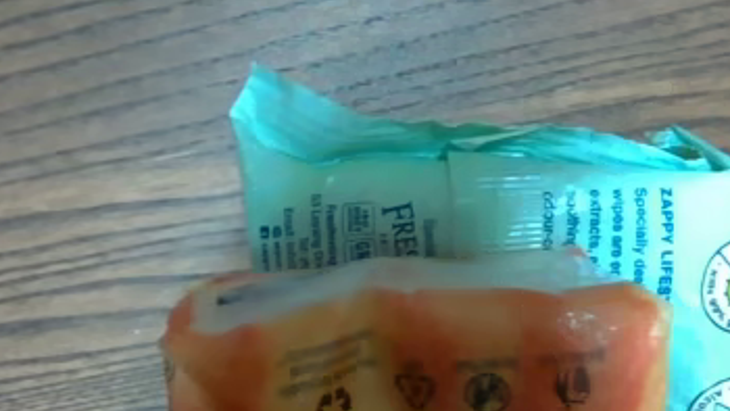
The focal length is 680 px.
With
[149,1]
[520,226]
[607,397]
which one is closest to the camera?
[607,397]

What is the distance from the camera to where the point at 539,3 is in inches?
7.78

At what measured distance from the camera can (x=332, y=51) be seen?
19.6cm

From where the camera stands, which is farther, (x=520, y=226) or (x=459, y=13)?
(x=459, y=13)

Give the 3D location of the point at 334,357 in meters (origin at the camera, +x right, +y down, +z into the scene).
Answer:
(-0.003, 0.016, 0.069)

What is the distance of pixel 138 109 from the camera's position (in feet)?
0.641

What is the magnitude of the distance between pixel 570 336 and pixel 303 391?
27 millimetres

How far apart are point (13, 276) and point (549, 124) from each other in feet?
0.528

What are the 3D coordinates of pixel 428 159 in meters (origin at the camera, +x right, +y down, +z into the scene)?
(0.008, -0.006, 0.090)

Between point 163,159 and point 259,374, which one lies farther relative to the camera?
point 163,159

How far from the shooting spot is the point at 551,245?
0.288ft

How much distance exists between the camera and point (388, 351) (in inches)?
2.71

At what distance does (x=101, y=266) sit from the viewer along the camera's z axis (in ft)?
0.646

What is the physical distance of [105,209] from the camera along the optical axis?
19.6cm

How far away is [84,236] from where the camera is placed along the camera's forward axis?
0.196 m

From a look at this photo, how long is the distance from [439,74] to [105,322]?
12.0cm

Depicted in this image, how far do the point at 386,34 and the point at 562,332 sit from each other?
14.4 centimetres

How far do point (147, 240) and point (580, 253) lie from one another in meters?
0.143

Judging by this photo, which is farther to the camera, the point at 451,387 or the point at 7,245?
the point at 7,245

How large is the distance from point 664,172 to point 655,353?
0.096 ft

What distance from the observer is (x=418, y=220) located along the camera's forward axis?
0.291ft

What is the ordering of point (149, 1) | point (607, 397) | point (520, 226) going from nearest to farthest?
point (607, 397)
point (520, 226)
point (149, 1)

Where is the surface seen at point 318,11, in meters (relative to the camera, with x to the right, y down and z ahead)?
(-0.013, -0.054, 0.196)
